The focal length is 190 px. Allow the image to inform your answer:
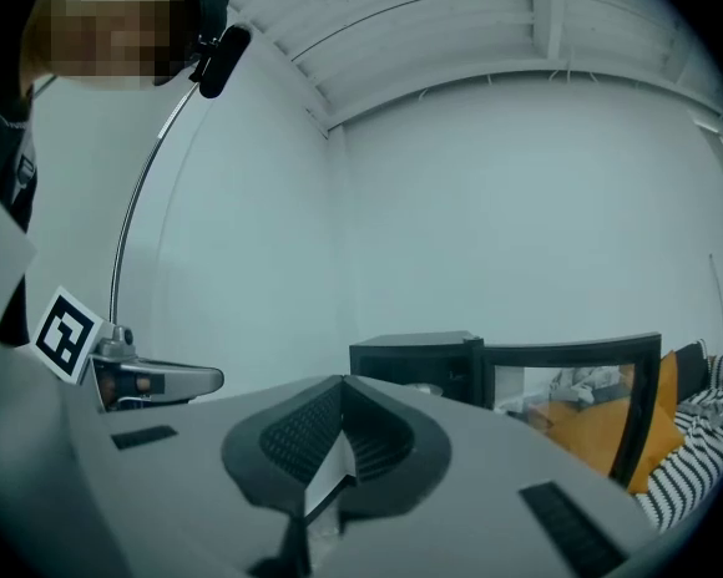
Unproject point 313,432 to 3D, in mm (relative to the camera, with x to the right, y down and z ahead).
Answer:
(-22, 68, 75)

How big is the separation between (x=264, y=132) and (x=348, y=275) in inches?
36.65

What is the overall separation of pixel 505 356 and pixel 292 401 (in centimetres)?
43.3

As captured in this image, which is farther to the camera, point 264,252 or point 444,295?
point 444,295

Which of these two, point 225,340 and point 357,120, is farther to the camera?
point 357,120

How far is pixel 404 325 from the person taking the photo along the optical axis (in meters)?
0.981

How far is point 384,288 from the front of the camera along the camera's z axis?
1.047m

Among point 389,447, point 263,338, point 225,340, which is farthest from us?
point 263,338

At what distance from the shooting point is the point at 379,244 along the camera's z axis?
1090 mm

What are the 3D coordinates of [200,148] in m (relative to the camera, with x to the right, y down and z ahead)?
(-0.576, -0.512, 0.444)

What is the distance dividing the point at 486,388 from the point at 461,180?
1.051 meters

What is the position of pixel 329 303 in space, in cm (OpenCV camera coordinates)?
(-18.3, 8.3, 107.1)

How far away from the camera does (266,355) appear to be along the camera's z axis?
25.34 inches

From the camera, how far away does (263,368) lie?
2.045 feet

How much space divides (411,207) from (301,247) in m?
0.669

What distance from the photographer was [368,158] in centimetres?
120.0

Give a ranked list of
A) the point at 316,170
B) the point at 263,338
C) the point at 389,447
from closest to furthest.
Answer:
the point at 389,447, the point at 263,338, the point at 316,170

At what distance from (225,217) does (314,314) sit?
0.603 meters

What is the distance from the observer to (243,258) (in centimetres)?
61.6

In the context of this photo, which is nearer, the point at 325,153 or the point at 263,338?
the point at 263,338

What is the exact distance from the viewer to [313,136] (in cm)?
115.7

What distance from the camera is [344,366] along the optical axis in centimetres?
110.7

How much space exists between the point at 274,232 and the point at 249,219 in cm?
13.0
